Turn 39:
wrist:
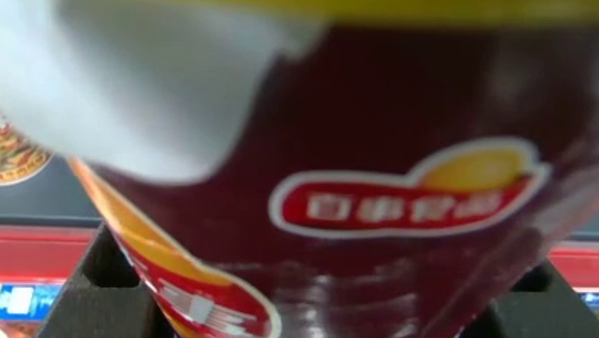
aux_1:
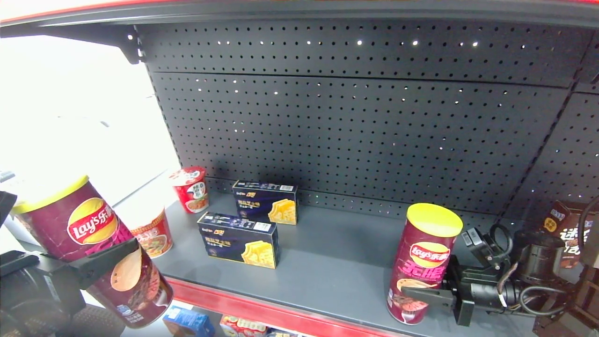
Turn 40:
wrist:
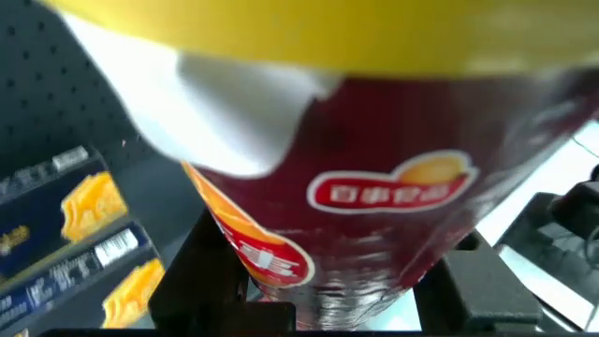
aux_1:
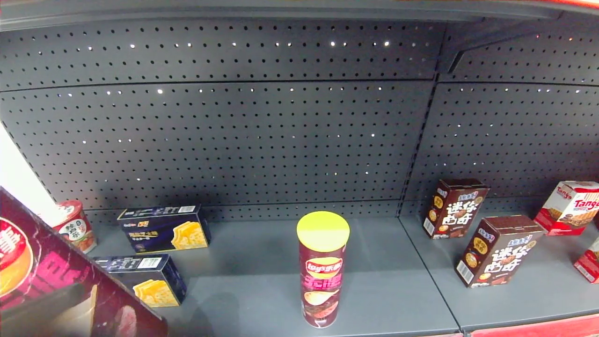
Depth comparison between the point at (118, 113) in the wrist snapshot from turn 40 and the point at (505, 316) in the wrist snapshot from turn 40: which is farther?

the point at (118, 113) in the wrist snapshot from turn 40

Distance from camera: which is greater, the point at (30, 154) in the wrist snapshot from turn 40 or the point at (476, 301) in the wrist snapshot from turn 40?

the point at (30, 154) in the wrist snapshot from turn 40

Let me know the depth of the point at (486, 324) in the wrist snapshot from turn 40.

0.068m

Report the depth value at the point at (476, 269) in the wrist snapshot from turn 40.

0.078m

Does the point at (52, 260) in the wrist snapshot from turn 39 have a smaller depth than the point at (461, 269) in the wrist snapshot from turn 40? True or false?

false

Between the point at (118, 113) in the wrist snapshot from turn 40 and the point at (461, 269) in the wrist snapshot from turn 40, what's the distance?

0.442m

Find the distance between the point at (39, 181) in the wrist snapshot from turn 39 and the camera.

0.322m

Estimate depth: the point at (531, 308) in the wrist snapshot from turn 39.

0.083m

